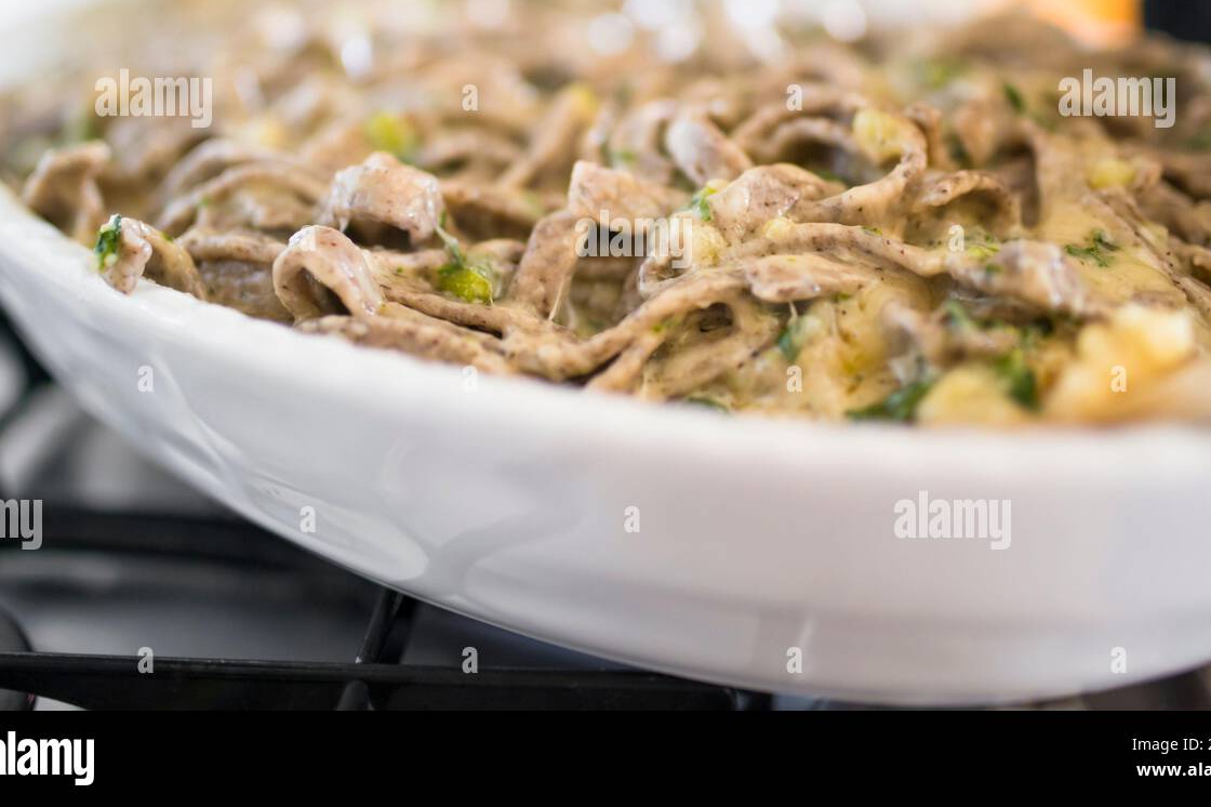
Estimate the camera's range to the chopped green herb at (895, 404). Use centimeters. Roughly is fine. Digits only.
Answer:
27
